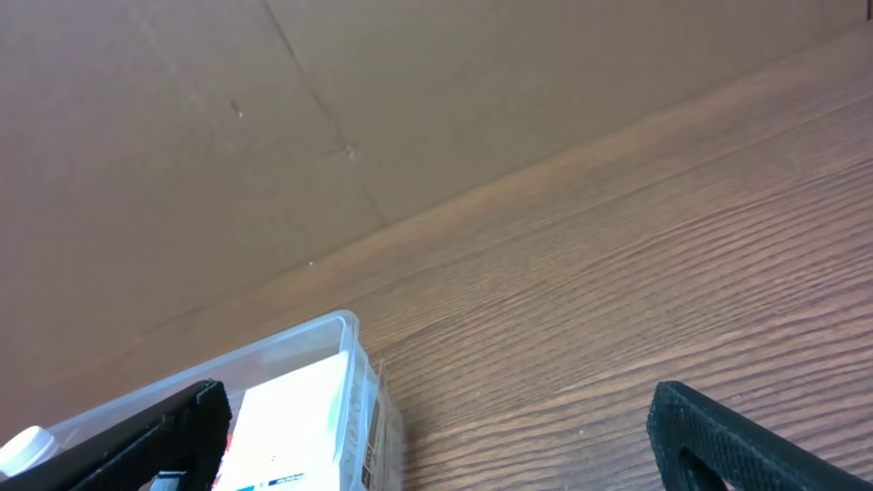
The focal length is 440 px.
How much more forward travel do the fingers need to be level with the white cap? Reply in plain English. The approach depth from the fingertips to the white cap is about 5.8 in.
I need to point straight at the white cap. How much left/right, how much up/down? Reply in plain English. Lining the jaws up with the white cap requires a translation of 11.2 in left and 7.4 in down.
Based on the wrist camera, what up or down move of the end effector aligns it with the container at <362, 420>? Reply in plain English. In the end effector frame, the vertical misalignment between the approach axis and the container at <362, 420> is 5.2 in down.
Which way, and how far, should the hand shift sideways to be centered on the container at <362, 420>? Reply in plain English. In the left-right direction, the container at <362, 420> is displaced from the claw by 1.7 in left.
